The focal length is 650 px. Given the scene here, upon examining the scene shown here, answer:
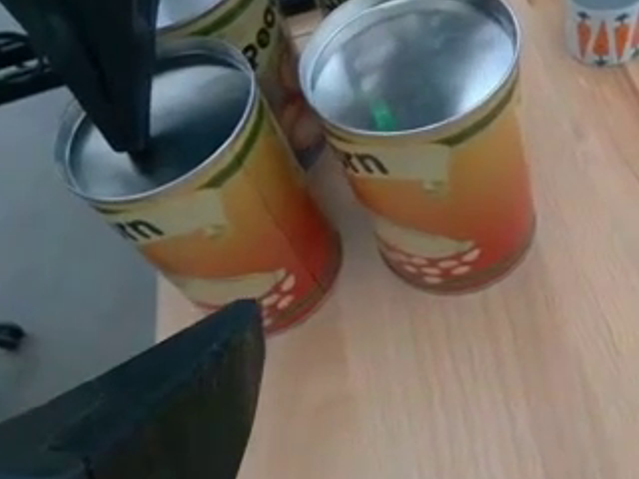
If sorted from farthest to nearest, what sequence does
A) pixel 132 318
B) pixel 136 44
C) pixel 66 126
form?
1. pixel 132 318
2. pixel 66 126
3. pixel 136 44

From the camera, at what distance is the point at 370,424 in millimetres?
237

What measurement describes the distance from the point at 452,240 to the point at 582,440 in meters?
0.08

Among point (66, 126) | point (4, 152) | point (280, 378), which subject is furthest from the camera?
point (4, 152)

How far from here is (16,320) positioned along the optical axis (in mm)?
1612

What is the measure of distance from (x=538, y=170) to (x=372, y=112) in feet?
0.38

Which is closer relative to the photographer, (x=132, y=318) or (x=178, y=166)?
(x=178, y=166)

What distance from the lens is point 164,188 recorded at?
0.19 m

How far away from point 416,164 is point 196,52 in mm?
90

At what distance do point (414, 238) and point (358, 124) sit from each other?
0.177ft

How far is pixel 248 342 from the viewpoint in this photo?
0.10 m

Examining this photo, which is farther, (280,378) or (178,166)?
(280,378)

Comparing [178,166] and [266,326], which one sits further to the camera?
[266,326]

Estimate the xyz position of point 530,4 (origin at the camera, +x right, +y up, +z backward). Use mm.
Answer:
(183, 204, -536)

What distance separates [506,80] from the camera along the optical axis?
6.96 inches

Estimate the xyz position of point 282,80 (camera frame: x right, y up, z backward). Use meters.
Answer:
(-0.015, 0.069, -0.282)

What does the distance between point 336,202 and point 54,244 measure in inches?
61.26

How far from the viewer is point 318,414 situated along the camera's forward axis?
0.24 m

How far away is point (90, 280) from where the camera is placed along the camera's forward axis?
160.7 cm

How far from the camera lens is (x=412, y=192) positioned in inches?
7.80

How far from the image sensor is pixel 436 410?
0.760ft

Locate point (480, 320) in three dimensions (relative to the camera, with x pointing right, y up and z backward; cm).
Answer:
(6.2, -3.1, -24.3)

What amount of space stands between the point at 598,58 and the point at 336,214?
11.95 inches
